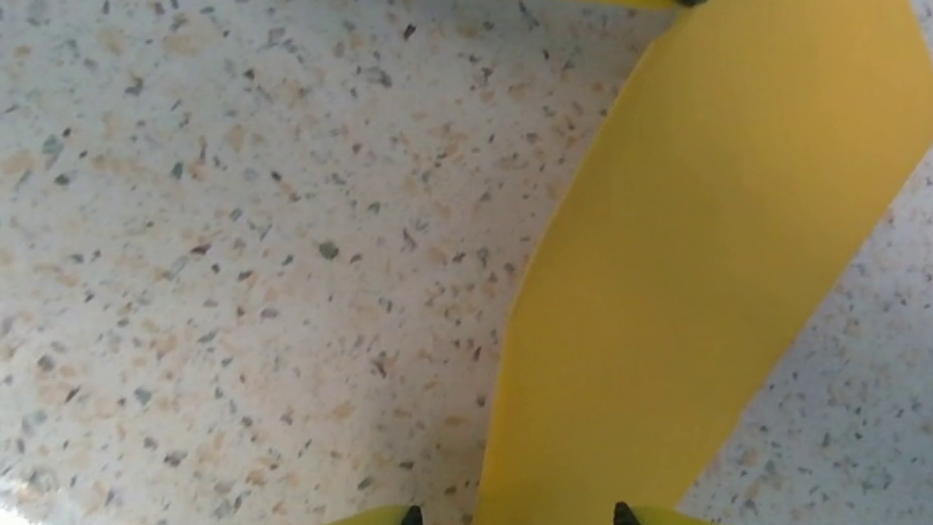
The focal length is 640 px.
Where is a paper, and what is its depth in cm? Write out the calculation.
Location: (762, 136)
Edge pixels: (554, 223), (766, 372)
Span in the image = √((766 − 554)² + (372 − 223)²) = 259 px
True span ≈ 5.9 cm
Depth = focal length × true span ÷ span in the image = 640 × 5.9 ÷ 259 = 14.6 cm
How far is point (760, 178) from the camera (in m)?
0.146
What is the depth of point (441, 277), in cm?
12.8
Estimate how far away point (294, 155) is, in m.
0.123
